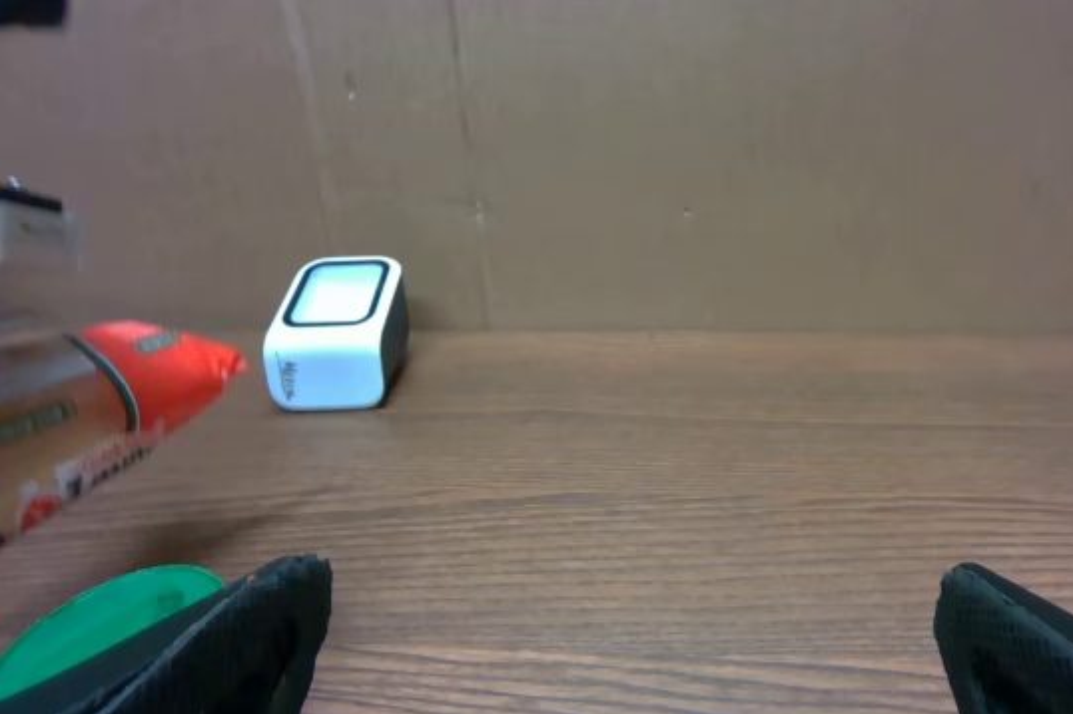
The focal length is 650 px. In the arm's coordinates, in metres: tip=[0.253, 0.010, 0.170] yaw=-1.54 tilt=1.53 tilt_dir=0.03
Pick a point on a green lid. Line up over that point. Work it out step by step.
Green lid: pixel (120, 607)
Spot straight below the gripper: below the image
Gap right in the image ≈ -0.181 m
Gap up in the image ≈ 0.090 m
Image right, in the arm's axes = (cos(yaw), sin(yaw)) = (cos(-1.54), sin(-1.54)) = (0.031, -1.000)
Image up, in the arm's axes = (-sin(yaw), cos(yaw)) = (1.000, 0.031)
Move = gap right × image right + gap up × image up = -0.181 × (0.031, -1.000) + 0.090 × (1.000, 0.031) = (0.084, 0.184) m
Goal = tip + move = (0.253, 0.010) + (0.084, 0.184) = (0.337, 0.194) m
Distance to move = √(0.084² + 0.184²) = 0.202 m
Lined up before the move (within 0.02 m)? 0.202 ≥ 0.02, so no
